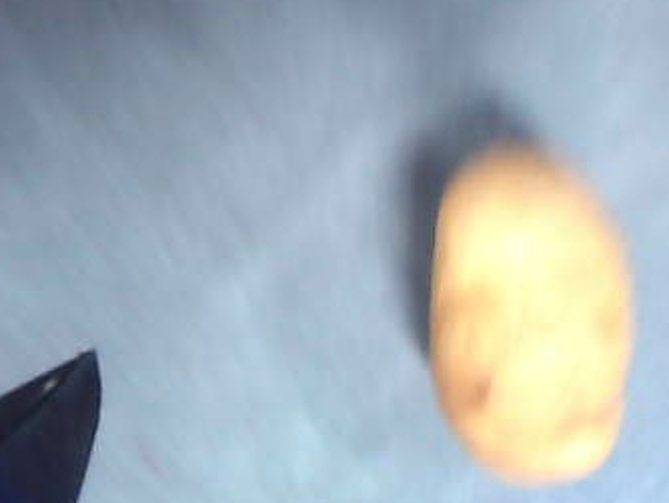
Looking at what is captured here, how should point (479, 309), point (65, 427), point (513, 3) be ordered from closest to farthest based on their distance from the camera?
point (65, 427)
point (479, 309)
point (513, 3)

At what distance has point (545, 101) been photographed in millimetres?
291

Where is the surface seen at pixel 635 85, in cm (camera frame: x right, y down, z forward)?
(9.9, -5.5, 29.0)

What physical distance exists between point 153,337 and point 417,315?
0.278ft

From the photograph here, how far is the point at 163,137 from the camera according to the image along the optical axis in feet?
0.968

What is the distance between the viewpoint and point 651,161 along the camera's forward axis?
29.1cm

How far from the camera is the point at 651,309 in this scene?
0.293m

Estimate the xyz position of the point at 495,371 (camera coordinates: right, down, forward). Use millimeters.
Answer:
(43, 32, 240)

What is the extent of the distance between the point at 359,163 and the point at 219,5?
0.222ft

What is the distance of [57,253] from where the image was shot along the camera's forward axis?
0.298m

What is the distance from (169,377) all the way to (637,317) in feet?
0.501

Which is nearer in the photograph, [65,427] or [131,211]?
[65,427]

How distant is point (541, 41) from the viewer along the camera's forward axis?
11.41 inches

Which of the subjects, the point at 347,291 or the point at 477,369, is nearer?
the point at 477,369

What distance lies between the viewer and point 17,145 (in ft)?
0.973

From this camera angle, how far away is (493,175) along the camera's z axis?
0.250 meters

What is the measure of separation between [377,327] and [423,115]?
0.071m

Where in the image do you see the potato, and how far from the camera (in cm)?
(529,315), 23.5 cm
